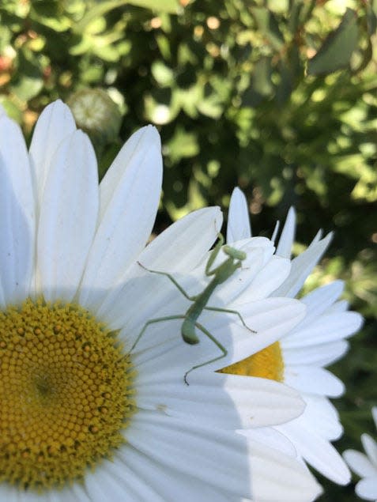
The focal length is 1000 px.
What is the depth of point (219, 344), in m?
0.151
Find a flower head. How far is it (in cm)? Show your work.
Pixel: (303, 348)
Edges: (237, 189), (334, 481)
Span in pixels = √((334 - 237)² + (481 - 189)²) = 308 px
Real span ≈ 6.0 cm
Distance from the camera = focal length · real span / span in pixels = 1000 · 6.0 / 308 = 19.5 cm
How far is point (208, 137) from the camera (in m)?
0.241
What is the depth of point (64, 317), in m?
0.161
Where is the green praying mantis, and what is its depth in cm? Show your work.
Pixel: (202, 300)
Edges: (185, 383), (229, 247)
Span in pixels = √((229 - 185)² + (383 - 247)²) = 143 px
Real span ≈ 2.1 cm
Distance from the camera = focal length · real span / span in pixels = 1000 · 2.1 / 143 = 14.7 cm
